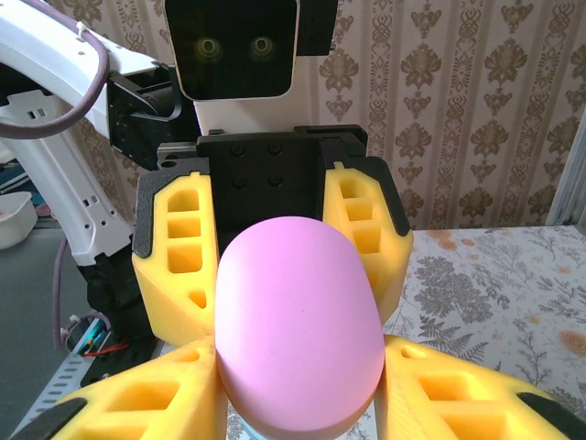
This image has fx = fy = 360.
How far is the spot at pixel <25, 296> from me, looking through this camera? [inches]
around 23.8 in

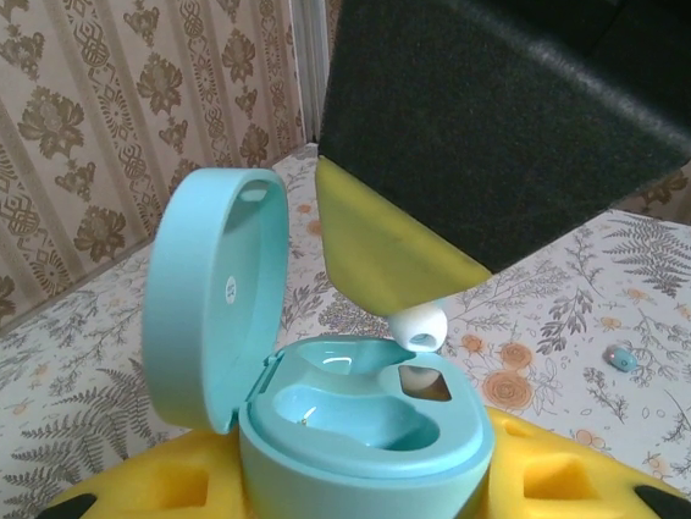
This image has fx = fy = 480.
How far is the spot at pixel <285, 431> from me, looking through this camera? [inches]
around 2.5 in

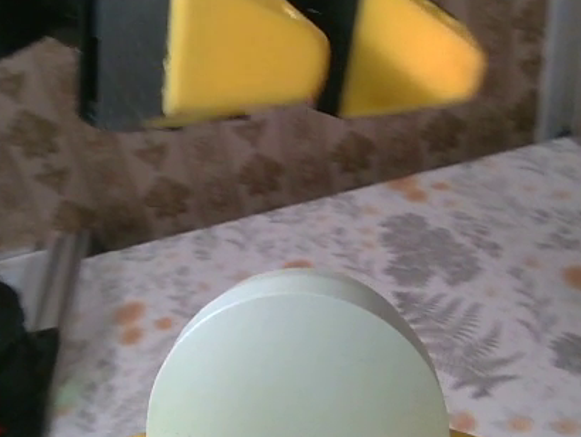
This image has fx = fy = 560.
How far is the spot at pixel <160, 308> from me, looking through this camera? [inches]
around 25.1 in

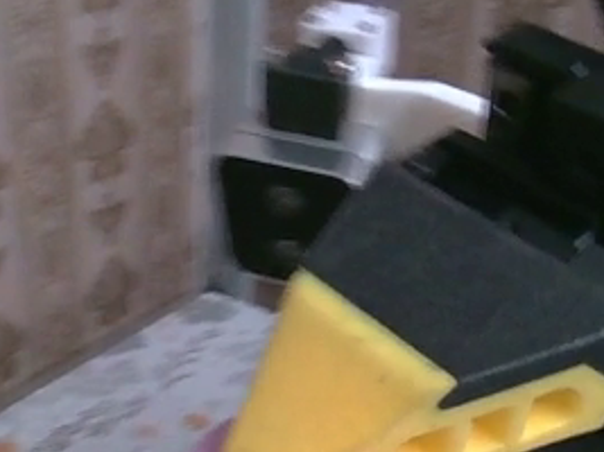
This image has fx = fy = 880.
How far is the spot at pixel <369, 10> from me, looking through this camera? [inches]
around 9.4 in

